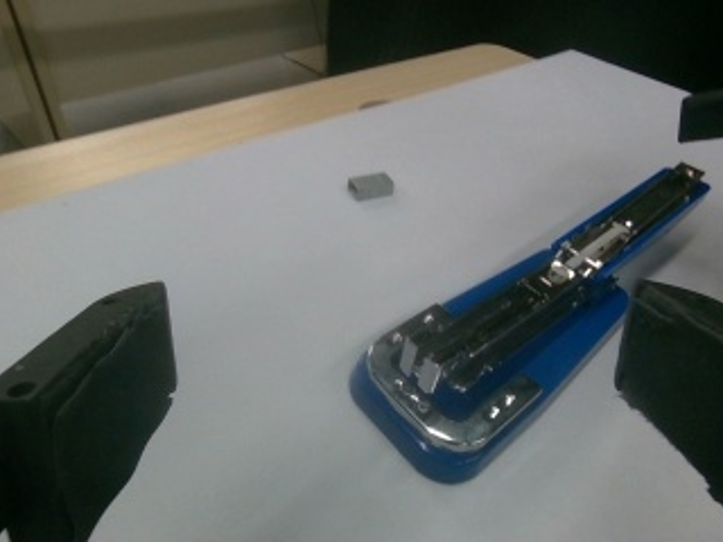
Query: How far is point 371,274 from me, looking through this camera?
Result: approx. 0.236 metres
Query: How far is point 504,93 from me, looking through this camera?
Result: approx. 0.412 metres
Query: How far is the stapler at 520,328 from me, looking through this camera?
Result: approx. 0.183 metres
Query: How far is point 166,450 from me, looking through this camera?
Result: approx. 0.162 metres
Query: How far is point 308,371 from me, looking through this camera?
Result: approx. 0.191 metres
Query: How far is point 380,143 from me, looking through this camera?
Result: approx. 0.331 metres
